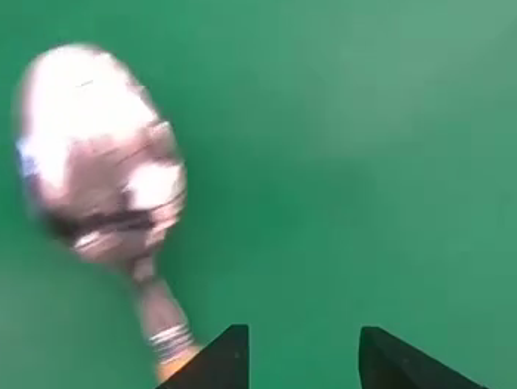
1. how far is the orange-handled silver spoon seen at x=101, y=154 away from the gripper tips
6.8 cm
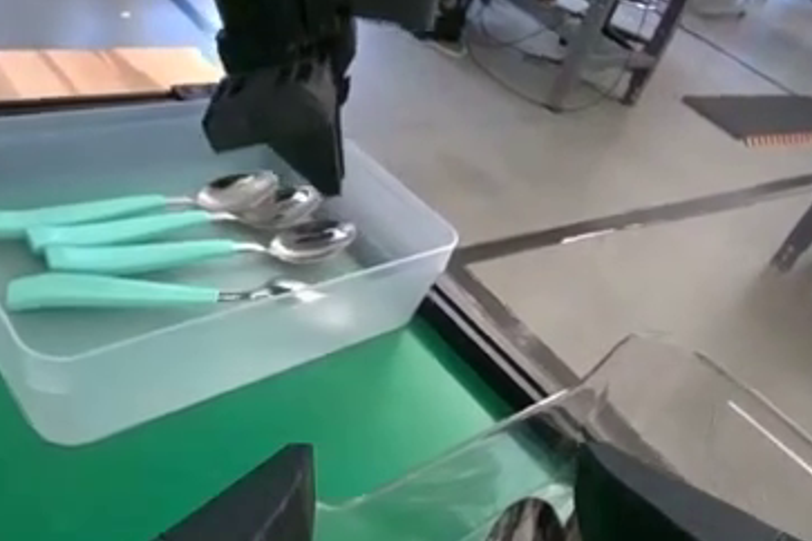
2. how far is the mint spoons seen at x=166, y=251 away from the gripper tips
36.7 cm
